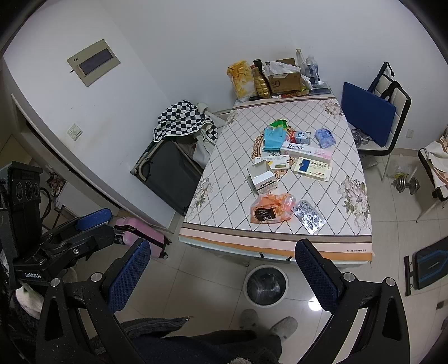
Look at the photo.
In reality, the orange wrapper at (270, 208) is nine centimetres wide.
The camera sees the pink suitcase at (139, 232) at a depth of one hundred twenty-one centimetres.
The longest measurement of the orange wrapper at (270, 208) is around thirteen centimetres.
